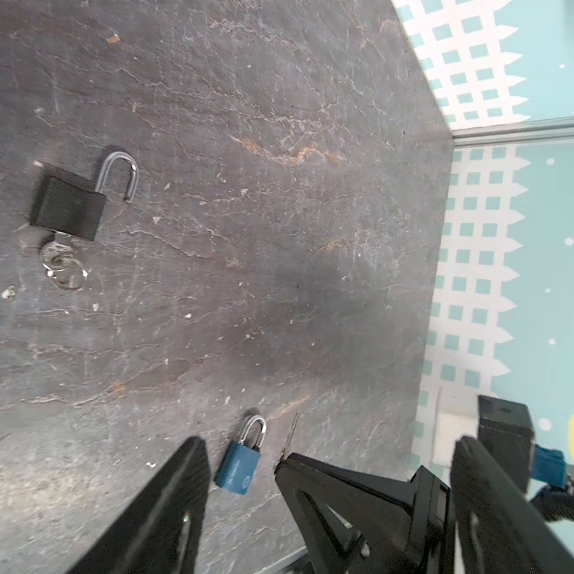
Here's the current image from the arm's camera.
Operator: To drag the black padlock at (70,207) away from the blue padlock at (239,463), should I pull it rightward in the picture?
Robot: no
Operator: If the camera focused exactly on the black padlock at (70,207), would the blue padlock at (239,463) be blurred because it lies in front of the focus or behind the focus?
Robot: behind the focus
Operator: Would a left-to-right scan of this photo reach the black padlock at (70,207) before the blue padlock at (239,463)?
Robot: yes
